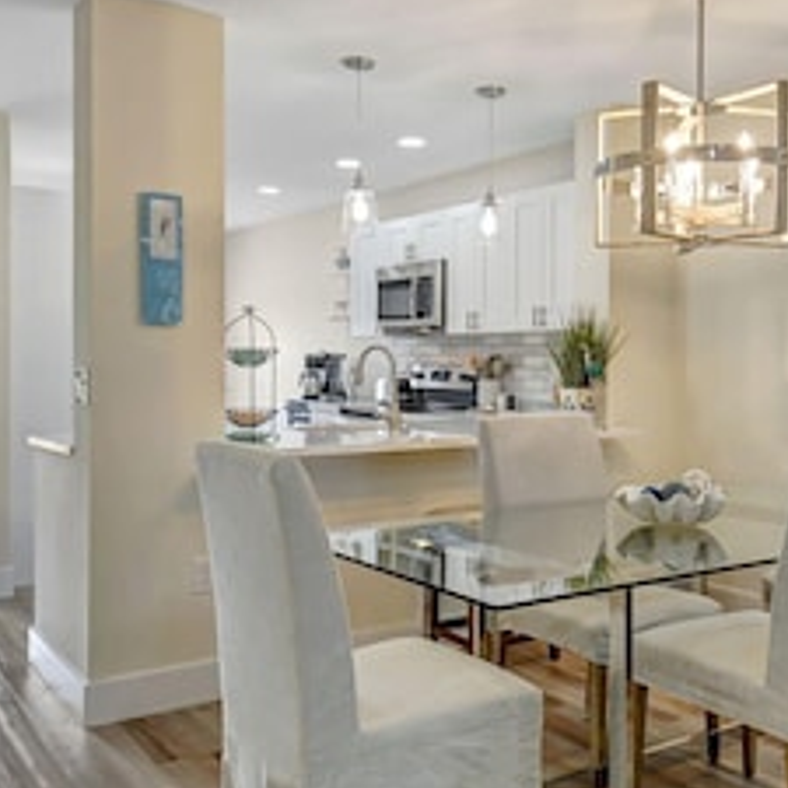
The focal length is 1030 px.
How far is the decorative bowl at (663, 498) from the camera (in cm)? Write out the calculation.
Endpoints: (622, 512), (722, 489)
Physical span ≈ 30.6 cm
Span in pixels = √((722 - 622)² + (512 - 489)²) = 103 px
Distance from the camera = focal length · physical span / span in pixels = 1030 · 30.6 / 103 = 306.0 cm
